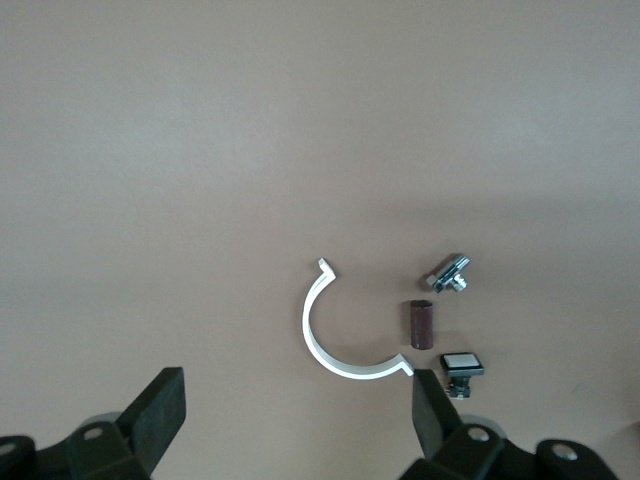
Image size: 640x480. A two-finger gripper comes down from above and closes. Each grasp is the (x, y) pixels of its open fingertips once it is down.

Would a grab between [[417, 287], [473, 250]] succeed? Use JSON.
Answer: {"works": true}

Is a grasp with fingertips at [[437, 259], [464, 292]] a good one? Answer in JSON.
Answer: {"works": true}

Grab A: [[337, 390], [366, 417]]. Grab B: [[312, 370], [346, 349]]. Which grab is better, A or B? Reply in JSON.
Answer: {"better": "B", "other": "misses"}

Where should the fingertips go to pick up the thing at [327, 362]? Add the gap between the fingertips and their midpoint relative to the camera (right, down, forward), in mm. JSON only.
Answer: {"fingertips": [[308, 354], [326, 341]], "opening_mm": 32, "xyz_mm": [-8, 144, 536]}

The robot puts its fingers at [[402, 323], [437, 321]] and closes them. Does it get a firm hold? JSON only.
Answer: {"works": true}

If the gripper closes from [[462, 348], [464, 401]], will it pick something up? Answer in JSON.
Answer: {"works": true}

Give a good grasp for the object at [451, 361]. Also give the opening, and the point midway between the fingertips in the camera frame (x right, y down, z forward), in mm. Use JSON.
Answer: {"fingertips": [[432, 371], [485, 369]], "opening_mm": 74, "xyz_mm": [189, 176, 539]}

